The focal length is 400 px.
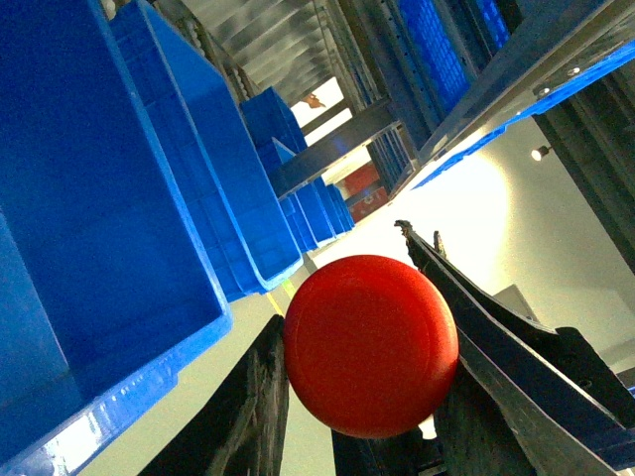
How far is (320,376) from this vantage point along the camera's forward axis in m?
0.081

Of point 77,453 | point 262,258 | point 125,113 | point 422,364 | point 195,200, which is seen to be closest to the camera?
point 422,364

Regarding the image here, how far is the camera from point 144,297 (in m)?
0.361

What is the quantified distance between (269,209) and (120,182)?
0.471m

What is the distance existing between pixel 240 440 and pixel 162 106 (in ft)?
1.691

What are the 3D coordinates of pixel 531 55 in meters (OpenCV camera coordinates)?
(0.140, -0.123, 0.256)

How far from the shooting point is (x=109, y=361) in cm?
36.6

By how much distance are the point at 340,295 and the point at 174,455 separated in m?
0.041

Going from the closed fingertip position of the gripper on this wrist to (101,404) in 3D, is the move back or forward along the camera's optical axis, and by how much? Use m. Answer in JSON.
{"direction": "forward", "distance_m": 0.087}

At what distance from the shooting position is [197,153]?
0.502 meters

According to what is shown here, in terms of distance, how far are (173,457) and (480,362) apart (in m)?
0.057

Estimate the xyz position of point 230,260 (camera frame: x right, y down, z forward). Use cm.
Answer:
(-11.1, 2.2, 50.7)

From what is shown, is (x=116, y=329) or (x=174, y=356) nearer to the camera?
(x=174, y=356)

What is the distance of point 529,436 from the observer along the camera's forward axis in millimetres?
61

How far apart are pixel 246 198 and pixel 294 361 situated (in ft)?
2.478

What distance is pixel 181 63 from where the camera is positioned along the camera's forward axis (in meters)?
0.676

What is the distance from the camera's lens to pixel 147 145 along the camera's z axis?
0.350 metres

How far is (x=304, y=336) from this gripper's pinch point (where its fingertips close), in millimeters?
22

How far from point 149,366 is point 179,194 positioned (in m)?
0.179

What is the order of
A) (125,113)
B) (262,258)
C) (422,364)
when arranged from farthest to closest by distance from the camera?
(262,258)
(125,113)
(422,364)

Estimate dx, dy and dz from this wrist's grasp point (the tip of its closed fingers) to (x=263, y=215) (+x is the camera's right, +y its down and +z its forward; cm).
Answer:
(-12.0, -7.8, 71.5)

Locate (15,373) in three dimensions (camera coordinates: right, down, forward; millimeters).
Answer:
(-250, 108, 325)

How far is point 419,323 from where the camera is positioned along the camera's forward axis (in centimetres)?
7.9

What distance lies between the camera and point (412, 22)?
696 mm

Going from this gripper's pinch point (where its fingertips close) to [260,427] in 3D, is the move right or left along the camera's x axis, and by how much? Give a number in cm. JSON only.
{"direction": "left", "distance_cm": 1.9}

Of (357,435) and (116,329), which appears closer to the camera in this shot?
(357,435)

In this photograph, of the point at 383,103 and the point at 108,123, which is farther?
the point at 383,103
